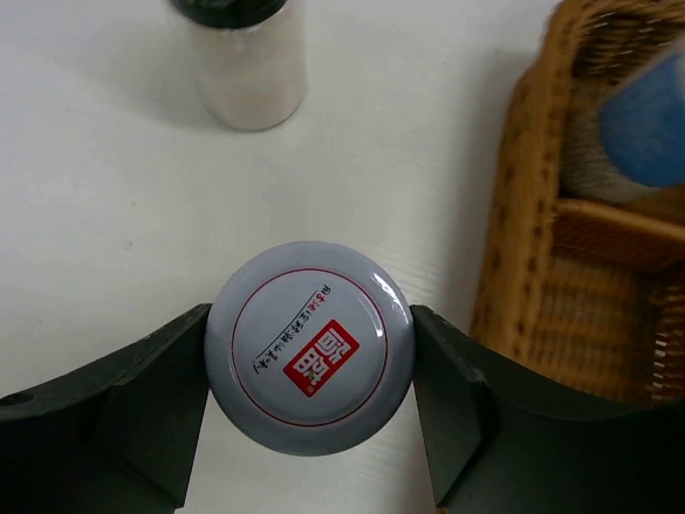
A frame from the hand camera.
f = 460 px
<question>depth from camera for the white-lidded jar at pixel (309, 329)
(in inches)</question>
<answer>5.0 inches.</answer>
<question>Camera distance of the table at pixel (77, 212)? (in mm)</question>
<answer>Somewhere near 252 millimetres.</answer>
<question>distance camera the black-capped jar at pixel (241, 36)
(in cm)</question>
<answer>18.8 centimetres from the camera.</answer>
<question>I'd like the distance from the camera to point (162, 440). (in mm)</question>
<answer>Estimated at 99 millimetres.</answer>
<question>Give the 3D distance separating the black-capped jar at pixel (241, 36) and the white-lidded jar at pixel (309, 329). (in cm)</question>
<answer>Straight line: 13.1 centimetres.</answer>
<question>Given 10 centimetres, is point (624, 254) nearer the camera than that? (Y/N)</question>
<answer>N</answer>
